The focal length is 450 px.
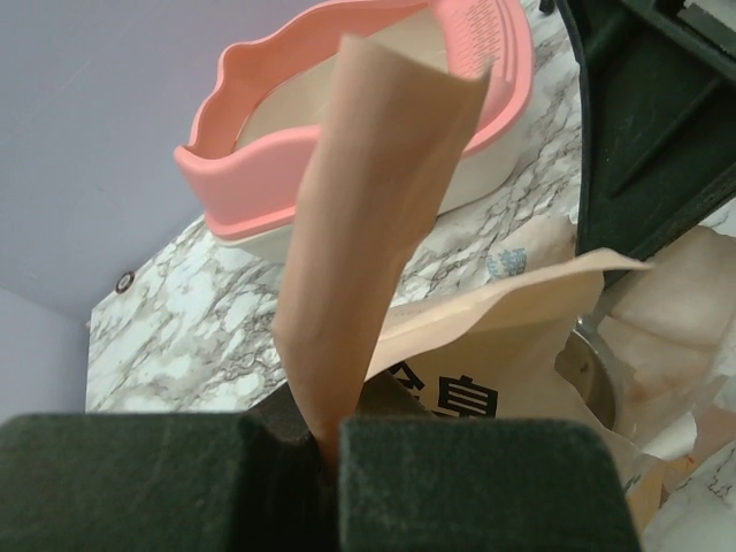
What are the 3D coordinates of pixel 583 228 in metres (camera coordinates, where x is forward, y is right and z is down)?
(0.171, 0.081, -0.020)

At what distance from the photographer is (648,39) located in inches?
5.56

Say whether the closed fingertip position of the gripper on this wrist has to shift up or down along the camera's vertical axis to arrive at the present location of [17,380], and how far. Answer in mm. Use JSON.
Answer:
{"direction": "down", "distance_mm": 111}

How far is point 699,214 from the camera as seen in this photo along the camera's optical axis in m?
0.140

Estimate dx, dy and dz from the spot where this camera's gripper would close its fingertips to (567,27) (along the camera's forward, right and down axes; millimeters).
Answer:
(4, 74, -106)

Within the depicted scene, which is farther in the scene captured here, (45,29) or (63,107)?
(63,107)

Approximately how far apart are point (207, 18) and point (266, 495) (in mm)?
663

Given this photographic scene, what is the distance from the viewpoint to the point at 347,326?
0.073 m

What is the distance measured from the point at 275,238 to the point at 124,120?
1.089 ft

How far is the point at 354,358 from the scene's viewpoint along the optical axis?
0.079 m

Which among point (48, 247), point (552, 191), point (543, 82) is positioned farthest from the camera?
point (48, 247)

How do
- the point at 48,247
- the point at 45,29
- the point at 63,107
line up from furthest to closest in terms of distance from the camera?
the point at 48,247 > the point at 63,107 > the point at 45,29

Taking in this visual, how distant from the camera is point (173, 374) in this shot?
537 millimetres

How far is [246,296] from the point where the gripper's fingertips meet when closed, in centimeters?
41.8

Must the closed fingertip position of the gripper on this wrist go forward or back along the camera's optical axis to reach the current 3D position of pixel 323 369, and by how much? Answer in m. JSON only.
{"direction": "back", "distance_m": 0.074}

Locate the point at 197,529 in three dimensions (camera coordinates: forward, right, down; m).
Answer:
(0.030, -0.012, 0.017)

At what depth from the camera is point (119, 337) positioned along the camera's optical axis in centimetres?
64.5

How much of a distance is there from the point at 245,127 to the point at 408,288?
1.087ft

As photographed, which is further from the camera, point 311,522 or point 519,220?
point 519,220

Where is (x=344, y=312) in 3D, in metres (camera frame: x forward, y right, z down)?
(0.071, -0.004, 0.005)

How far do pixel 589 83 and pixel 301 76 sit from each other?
0.508 m

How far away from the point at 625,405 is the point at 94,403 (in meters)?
0.635

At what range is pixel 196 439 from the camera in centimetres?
3.3

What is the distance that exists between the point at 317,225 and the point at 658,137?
0.135 metres

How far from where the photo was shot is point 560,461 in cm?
3.2

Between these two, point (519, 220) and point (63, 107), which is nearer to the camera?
point (519, 220)

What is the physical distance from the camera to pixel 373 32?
0.536 meters
